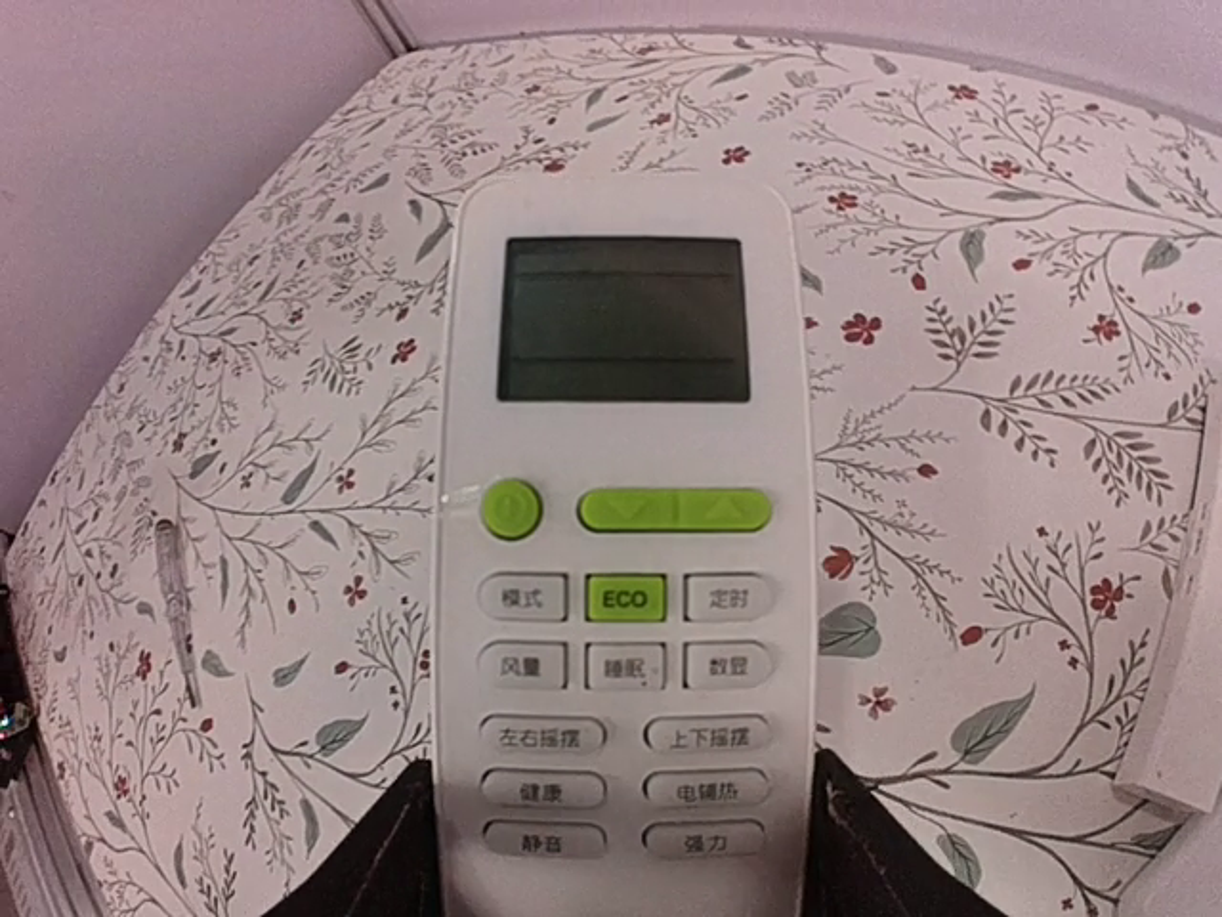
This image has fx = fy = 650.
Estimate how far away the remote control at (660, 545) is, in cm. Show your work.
Physical size ~ 5.2 cm
Edge pixels: (436, 545), (814, 545)
Size in the image = 814 - 436 = 378 px
Depth = focal length * physical size / size in the image = 650 * 5.2 / 378 = 8.9 cm
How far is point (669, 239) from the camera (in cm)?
9.6
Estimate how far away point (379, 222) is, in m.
0.43
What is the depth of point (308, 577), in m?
0.29
